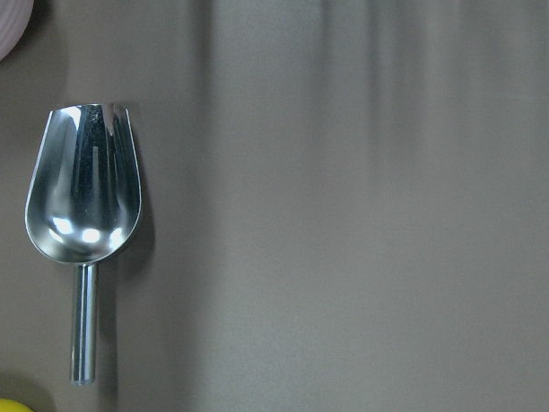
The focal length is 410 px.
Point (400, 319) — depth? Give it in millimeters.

382

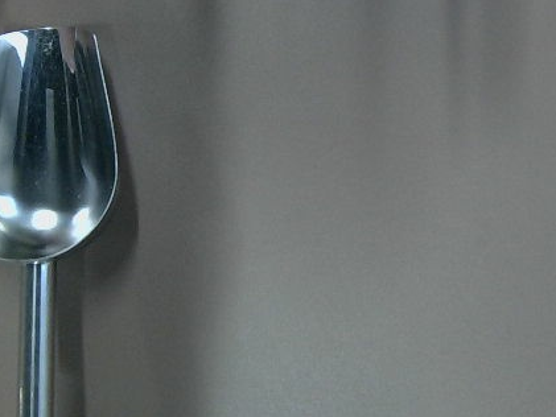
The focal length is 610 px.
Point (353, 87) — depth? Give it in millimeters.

380

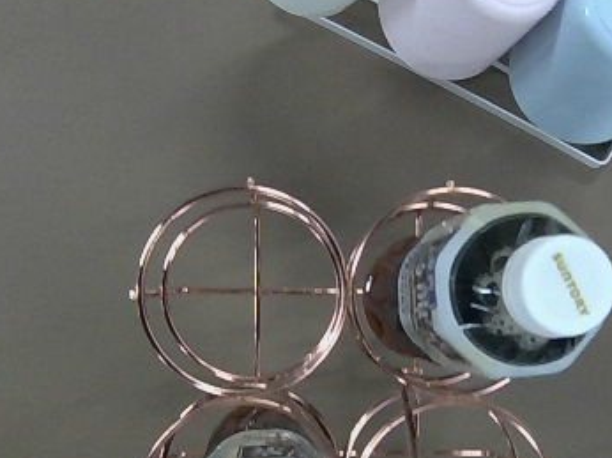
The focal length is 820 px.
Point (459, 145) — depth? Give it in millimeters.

519

